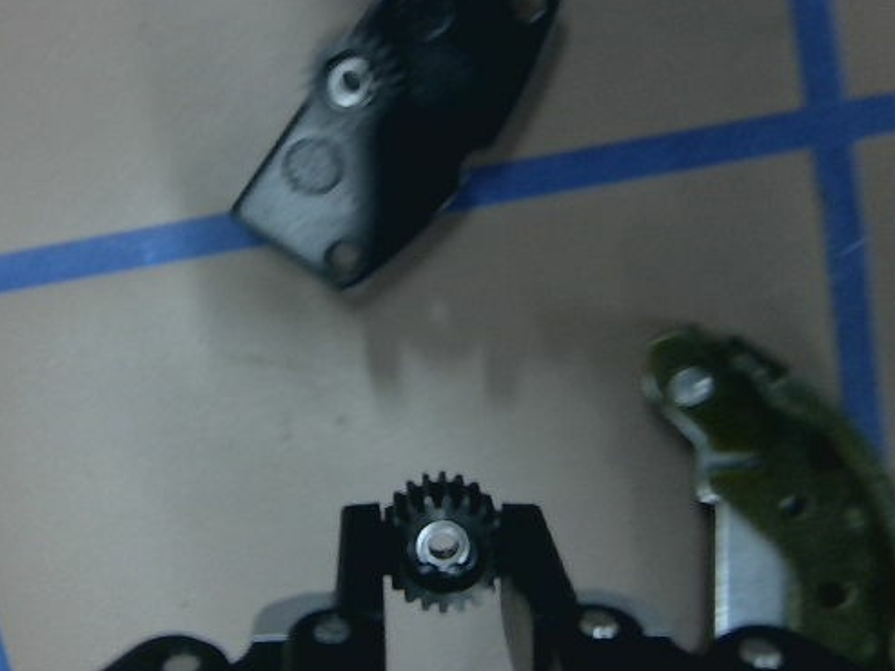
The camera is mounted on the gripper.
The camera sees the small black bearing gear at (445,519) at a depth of 15 cm.
